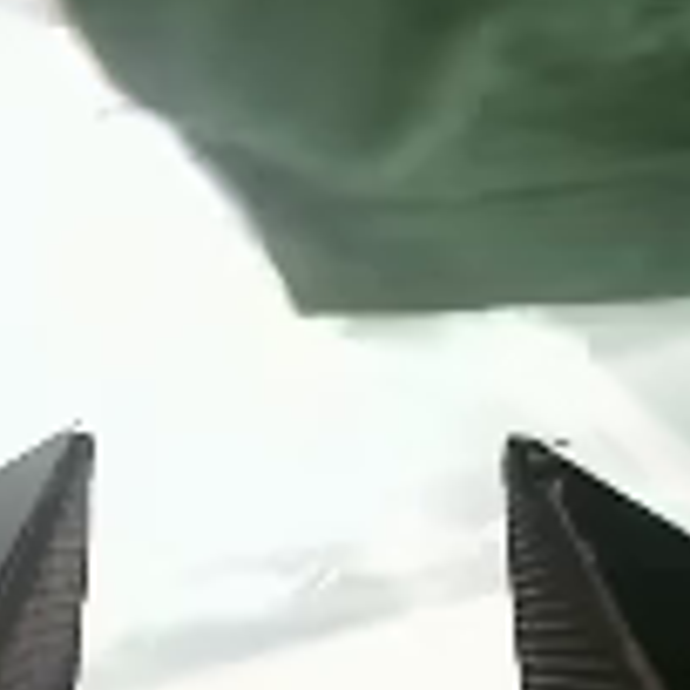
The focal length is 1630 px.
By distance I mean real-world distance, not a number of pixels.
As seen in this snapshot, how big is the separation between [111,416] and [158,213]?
0.038 metres

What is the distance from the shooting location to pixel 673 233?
0.300 metres

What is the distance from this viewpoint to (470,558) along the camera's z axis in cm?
33.6

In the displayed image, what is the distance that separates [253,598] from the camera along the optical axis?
30.4 cm

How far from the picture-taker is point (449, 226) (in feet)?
0.883

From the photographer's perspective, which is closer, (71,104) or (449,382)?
(71,104)

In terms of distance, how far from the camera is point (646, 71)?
0.872 feet

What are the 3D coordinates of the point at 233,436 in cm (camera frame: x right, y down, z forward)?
(-1.9, 1.5, 27.3)

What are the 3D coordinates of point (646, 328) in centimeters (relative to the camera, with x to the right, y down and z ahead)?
(5.9, -0.3, 32.0)

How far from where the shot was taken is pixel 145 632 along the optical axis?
29.6cm

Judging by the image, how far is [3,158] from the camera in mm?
215

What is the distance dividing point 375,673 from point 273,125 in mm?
150

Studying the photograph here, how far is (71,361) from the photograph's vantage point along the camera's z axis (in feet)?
0.801

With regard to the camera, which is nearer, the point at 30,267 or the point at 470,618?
the point at 30,267

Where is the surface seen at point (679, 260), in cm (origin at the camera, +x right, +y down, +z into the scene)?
(6.3, -1.6, 30.7)

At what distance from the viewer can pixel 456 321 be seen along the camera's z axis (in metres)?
0.287

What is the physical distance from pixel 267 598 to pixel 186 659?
0.062ft

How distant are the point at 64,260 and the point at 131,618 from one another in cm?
8.5

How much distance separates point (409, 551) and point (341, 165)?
0.105 metres

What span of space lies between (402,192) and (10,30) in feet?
0.247
